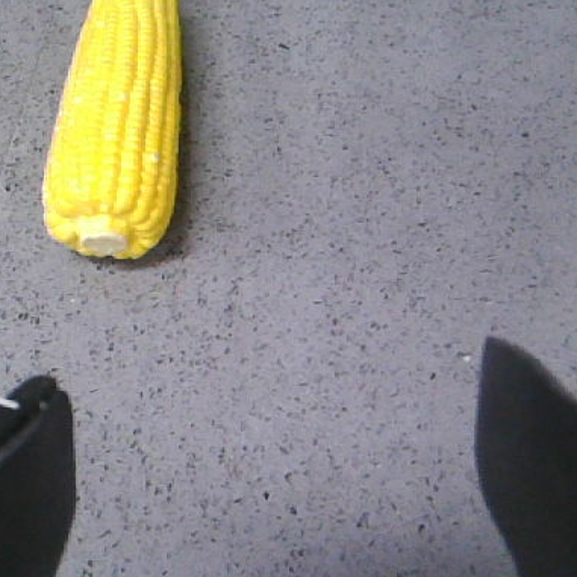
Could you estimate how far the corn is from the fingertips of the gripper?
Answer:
18.6 centimeters
